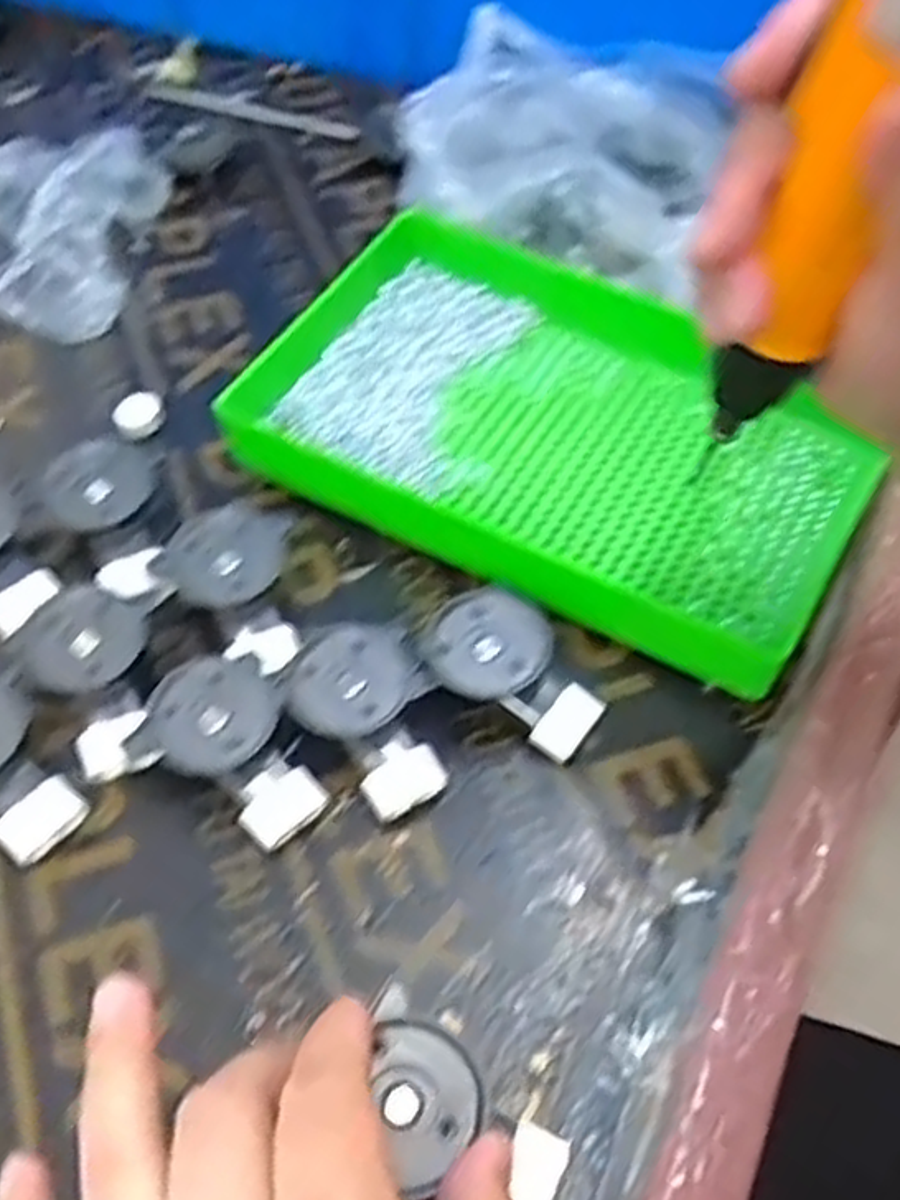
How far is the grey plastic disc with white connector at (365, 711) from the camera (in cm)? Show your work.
Edges: (319, 635), (422, 806)
True size: about 7.1 cm
Size in pixels = sqrt((422 - 319)^2 + (806 - 635)^2) = 200 px
Focal length: about 1070 px
Depth = focal length * true size / size in pixels = 1070 * 7.1 / 200 = 38.0 cm
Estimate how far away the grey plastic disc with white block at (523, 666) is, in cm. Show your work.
Edges: (437, 613), (597, 723)
True size: about 7.1 cm
Size in pixels = sqrt((597 - 437)^2 + (723 - 613)^2) = 194 px
Depth = focal length * true size / size in pixels = 1070 * 7.1 / 194 = 39.2 cm
